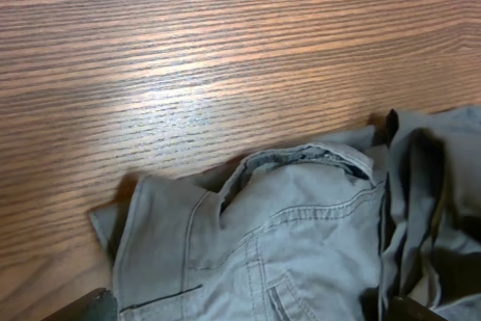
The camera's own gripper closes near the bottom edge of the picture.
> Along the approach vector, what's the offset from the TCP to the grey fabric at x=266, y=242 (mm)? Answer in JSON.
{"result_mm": 119}
